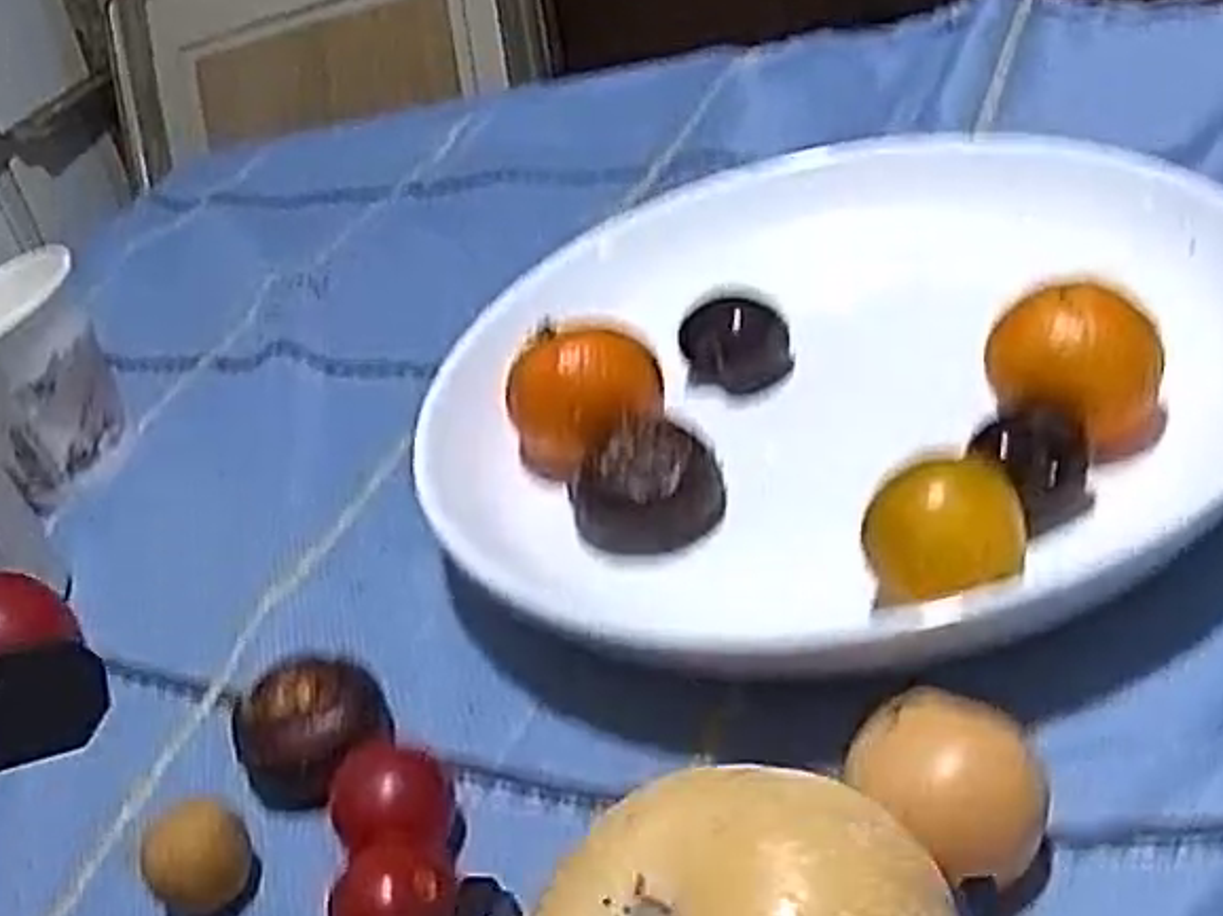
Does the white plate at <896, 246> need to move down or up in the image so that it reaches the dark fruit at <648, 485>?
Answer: down
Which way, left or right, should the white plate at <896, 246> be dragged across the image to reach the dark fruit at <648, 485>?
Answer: left
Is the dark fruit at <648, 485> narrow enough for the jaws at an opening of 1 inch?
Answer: no
